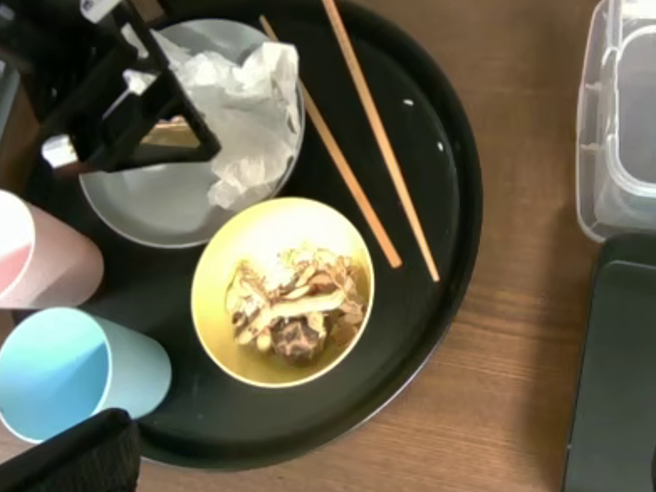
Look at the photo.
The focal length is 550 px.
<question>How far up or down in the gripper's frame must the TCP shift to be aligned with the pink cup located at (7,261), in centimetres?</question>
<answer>Down: 9.6 cm</answer>
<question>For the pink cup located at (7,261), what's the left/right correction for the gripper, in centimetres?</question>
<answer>Left: 26.8 cm</answer>
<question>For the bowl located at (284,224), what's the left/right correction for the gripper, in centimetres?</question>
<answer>Left: 7.5 cm</answer>
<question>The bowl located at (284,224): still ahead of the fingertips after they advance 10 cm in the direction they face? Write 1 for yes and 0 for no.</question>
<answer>1</answer>
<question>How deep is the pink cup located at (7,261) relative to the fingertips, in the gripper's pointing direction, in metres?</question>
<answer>0.261 m</answer>
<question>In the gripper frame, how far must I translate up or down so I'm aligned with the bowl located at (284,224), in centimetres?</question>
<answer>Down: 7.1 cm</answer>
